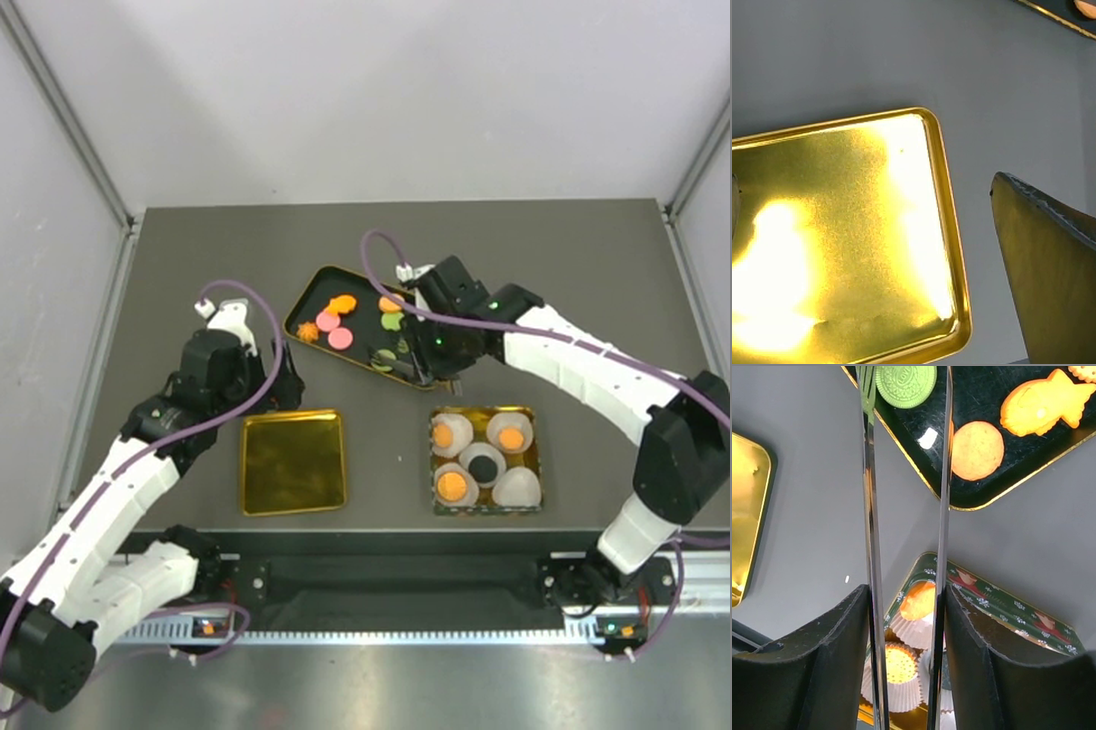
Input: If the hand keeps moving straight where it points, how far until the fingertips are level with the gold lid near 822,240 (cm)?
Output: 4.9 cm.
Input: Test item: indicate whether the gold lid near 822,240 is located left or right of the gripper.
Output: Left.
